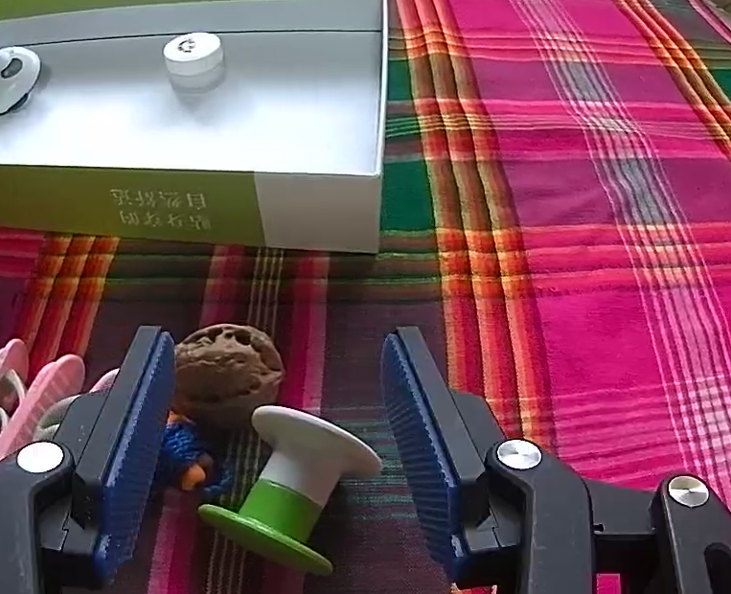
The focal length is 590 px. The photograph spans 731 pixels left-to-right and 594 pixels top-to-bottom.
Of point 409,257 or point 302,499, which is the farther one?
point 409,257

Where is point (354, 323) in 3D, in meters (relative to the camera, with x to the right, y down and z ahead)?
(-0.003, 0.008, 0.182)

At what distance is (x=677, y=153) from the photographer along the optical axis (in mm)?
227

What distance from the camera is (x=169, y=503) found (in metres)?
0.147

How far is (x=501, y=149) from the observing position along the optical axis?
0.744 ft

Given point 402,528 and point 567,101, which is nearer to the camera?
point 402,528

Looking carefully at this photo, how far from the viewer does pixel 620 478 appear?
0.496 ft

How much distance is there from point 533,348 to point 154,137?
0.173 m

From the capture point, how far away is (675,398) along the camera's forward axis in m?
0.164

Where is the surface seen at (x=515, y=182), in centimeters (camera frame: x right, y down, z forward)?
(5.8, -4.2, 21.7)

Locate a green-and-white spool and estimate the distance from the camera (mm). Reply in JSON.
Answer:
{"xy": [290, 488], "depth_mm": 129}

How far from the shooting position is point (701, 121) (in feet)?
0.796

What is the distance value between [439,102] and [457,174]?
0.046 meters

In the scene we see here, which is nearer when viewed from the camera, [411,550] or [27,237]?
[411,550]

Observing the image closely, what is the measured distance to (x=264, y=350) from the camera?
152 mm

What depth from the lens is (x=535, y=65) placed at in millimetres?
265

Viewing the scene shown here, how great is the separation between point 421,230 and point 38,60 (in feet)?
0.689
